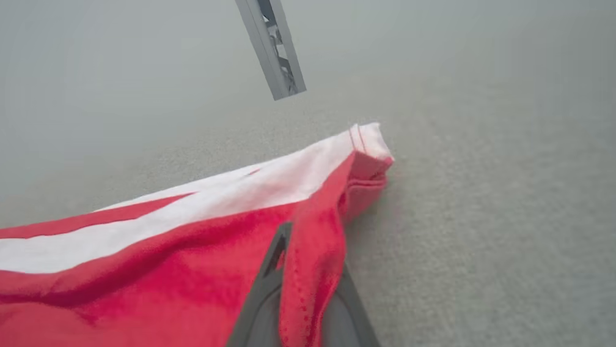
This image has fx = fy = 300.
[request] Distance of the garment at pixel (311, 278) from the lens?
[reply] 7.1 cm
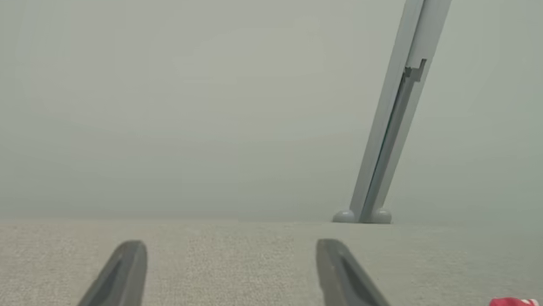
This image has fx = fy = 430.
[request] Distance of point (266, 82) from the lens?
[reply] 65.0 cm
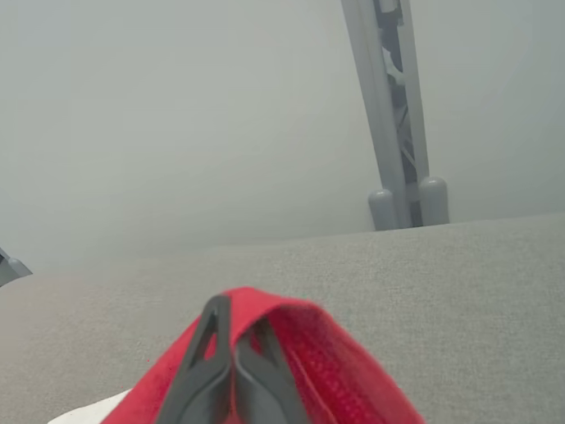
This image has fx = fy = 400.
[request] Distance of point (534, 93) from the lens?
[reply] 56.6 cm
